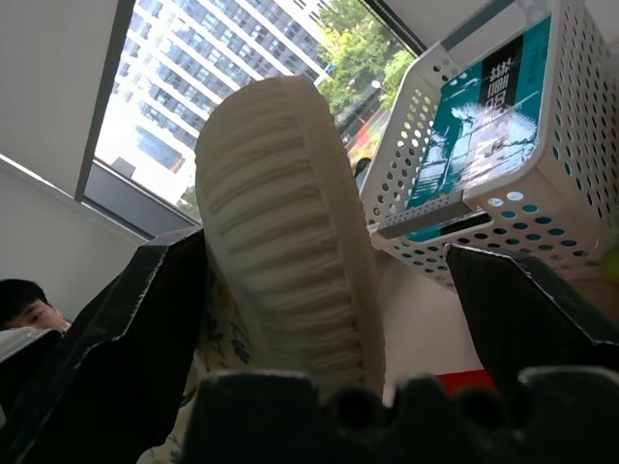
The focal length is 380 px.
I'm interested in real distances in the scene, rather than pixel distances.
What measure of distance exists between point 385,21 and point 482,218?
0.517 metres

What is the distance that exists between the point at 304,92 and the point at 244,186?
0.076 ft

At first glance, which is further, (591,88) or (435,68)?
(435,68)

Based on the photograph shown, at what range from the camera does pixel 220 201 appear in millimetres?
79

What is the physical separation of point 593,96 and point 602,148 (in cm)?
3.9

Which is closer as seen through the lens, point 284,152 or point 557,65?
point 284,152

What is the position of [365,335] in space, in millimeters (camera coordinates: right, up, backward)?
(11, -20, -72)

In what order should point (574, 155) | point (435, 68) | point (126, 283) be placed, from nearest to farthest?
point (126, 283)
point (574, 155)
point (435, 68)

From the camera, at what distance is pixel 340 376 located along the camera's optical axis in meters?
0.074

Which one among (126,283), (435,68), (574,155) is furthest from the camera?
(435,68)

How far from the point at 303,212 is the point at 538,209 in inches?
8.15

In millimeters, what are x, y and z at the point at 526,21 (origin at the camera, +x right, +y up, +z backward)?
(194, 186, -336)

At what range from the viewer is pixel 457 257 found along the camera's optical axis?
0.099 m

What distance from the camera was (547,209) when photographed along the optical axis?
22.3 centimetres

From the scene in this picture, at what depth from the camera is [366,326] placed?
72 millimetres

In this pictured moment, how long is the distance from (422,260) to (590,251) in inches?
4.56

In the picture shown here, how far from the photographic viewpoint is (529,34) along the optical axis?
34.7 centimetres

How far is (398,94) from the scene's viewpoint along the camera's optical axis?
40.4 cm

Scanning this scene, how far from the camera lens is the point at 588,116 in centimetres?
24.8

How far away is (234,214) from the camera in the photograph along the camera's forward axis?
7.6cm

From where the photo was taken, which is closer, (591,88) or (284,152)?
(284,152)

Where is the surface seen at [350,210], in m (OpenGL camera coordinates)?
(0.008, 0.004, -0.074)

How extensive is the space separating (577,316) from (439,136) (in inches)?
14.57
